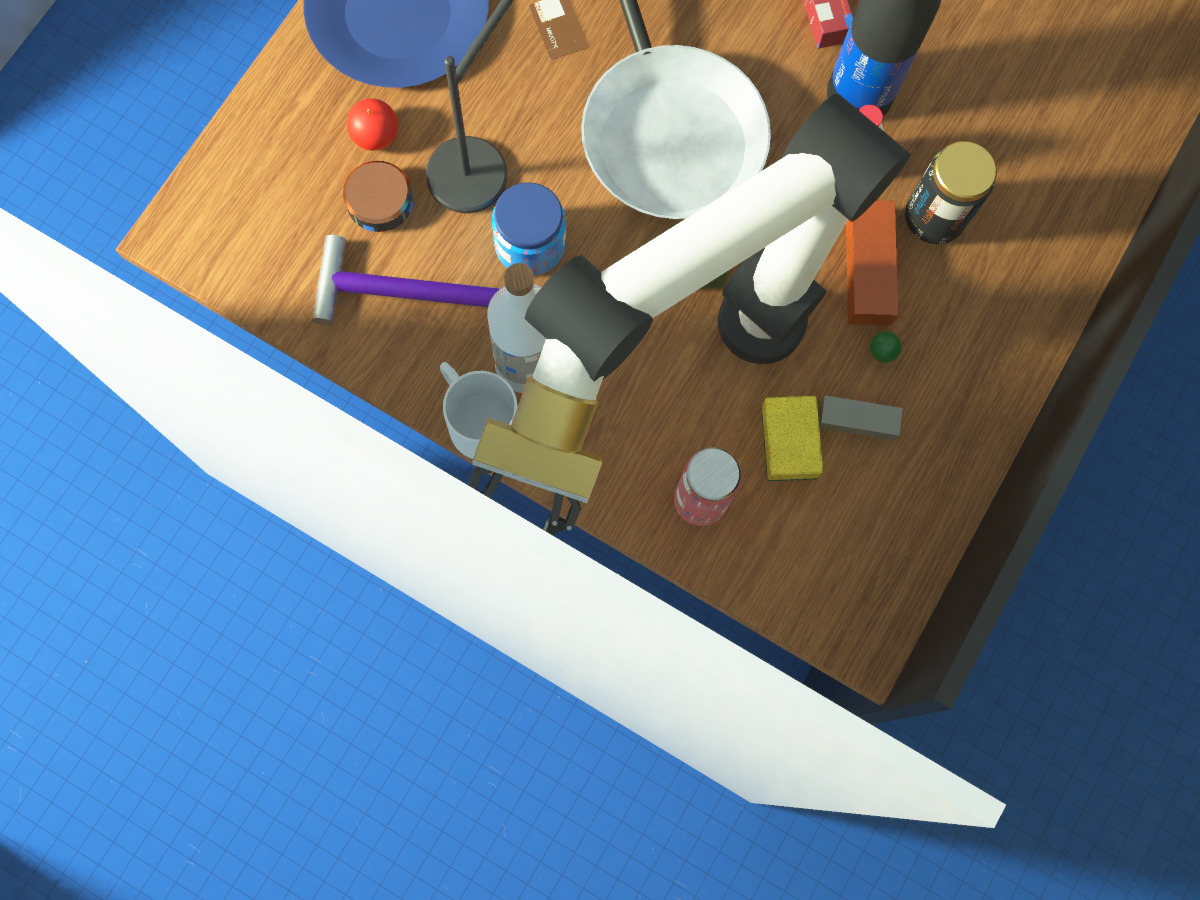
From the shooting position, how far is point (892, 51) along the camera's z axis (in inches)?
63.45

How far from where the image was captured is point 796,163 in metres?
1.289

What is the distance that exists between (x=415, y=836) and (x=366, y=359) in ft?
3.291

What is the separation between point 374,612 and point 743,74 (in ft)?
3.855

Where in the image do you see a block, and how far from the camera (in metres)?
(872,266), 1.700 metres

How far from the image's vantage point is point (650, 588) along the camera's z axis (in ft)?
8.026

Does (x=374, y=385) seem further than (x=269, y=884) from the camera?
No

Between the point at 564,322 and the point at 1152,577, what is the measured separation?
1629 mm

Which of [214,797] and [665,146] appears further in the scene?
[214,797]

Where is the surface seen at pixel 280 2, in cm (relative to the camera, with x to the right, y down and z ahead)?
(-63.1, -88.3, 270.0)

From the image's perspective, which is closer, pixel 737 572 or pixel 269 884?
pixel 737 572

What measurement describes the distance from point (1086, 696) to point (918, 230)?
3.594ft

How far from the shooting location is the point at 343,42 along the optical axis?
1785 mm

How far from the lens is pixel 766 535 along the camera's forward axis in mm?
1656

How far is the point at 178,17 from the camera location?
2.686m

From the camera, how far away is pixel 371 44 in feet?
5.876

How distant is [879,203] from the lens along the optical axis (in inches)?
67.72

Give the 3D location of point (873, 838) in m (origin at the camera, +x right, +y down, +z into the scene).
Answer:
(0.471, 0.669, 2.355)
